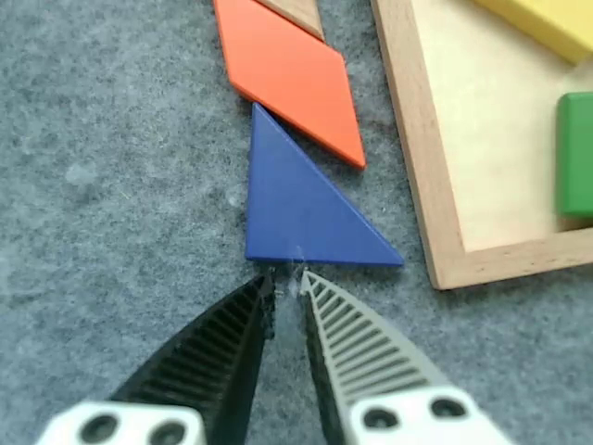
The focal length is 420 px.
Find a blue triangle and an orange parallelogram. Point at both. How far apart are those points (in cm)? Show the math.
Blue triangle: pixel (301, 220), depth ≈ 12.3 cm
Orange parallelogram: pixel (284, 69), depth ≈ 12.6 cm
Difference across the image ≈ 4.5 cm
Depth difference = 12.6 - 12.3 = 0.3 cm
Distance = √(difference across the image² + depth difference²) = √(4.5² + 0.3²) = 4.5 cm
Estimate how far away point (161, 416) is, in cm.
7.2
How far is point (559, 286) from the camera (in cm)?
12.7
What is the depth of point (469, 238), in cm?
12.6
